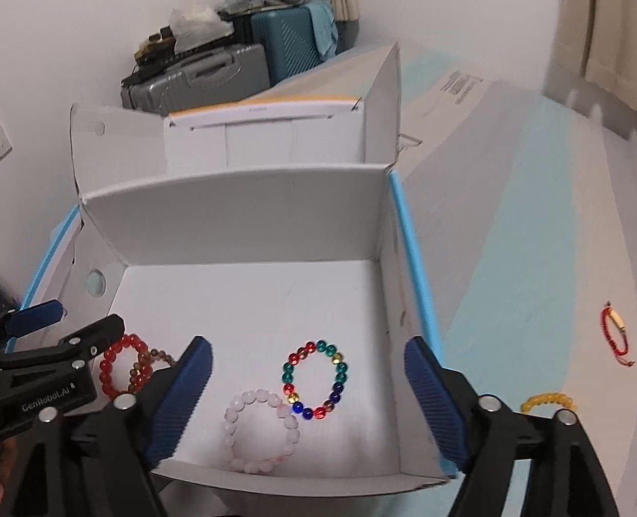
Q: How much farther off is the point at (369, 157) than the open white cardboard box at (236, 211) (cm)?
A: 13.7 cm.
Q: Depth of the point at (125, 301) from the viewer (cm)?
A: 30.8 cm.
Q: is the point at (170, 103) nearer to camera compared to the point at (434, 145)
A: No.
